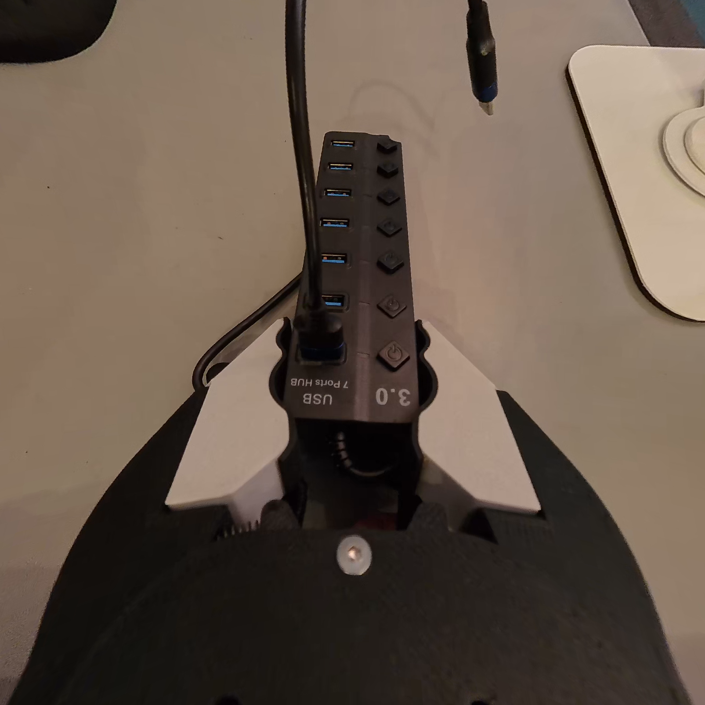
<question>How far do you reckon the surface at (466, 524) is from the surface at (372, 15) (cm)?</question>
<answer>Best guess: 35.1 cm.</answer>
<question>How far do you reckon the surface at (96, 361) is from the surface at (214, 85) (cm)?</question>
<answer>Best guess: 20.4 cm.</answer>
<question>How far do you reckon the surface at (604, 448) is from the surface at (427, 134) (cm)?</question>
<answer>Best guess: 21.7 cm.</answer>
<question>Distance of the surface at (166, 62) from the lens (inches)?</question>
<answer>Approximately 8.4 in.</answer>
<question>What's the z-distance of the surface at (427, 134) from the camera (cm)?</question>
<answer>Looks like 20.2 cm.</answer>
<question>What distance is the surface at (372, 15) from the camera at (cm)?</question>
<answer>The camera is 23.6 cm from the surface at (372, 15).</answer>
